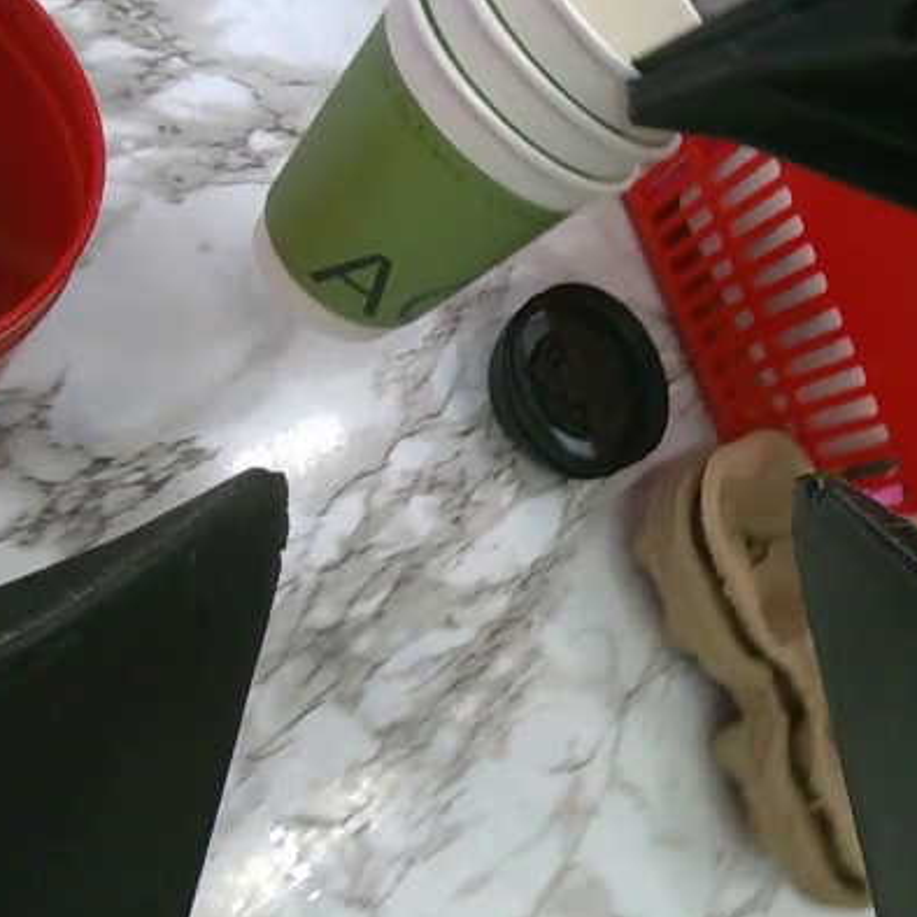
**Tell me how wide the lid at (580, 380) is. No need to be exact. Use a full sentence.**
From the image, the width of the lid at (580, 380) is estimated at 9 cm.

**What's nearer the camera in this picture, the tilted cup at (406, 182) or the lid at (580, 380)? Use a full sentence.**
Looking at the tilted cup at (406, 182) and the lid at (580, 380), what sits nearer the lens is the tilted cup.

**i need the depth for the tray at (755, 601)
No need to be exact. Use a full sentence.**
The tray at (755, 601) lies at roughly 39 cm from the camera.

